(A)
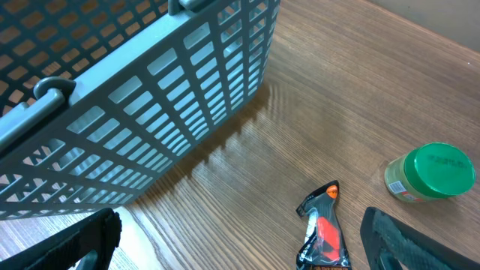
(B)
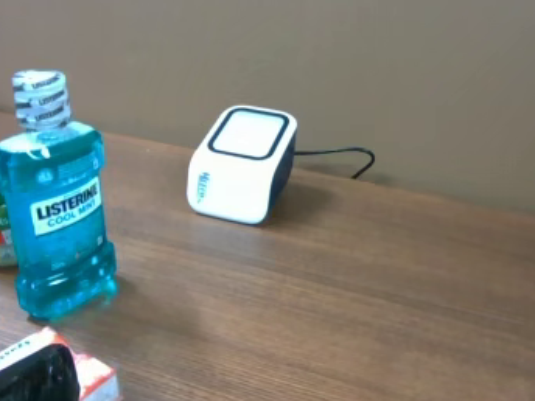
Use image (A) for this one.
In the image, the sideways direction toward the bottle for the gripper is right.
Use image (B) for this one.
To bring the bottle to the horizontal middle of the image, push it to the right.
